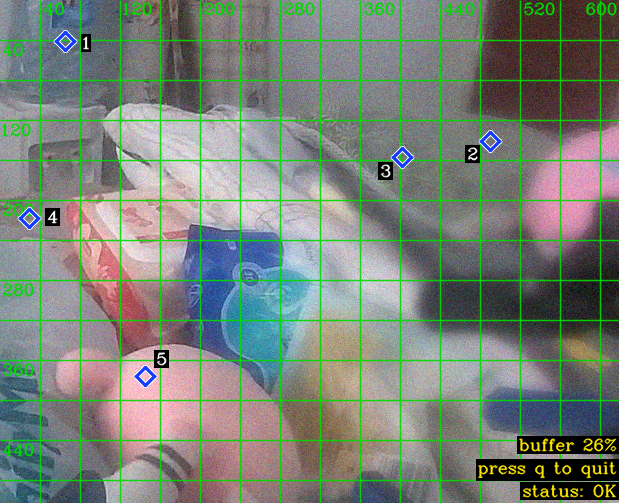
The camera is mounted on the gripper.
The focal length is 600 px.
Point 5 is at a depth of 233 millimetres.
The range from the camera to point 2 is 800 millimetres.
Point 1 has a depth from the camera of 1491 millimetres.
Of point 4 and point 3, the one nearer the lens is point 4.
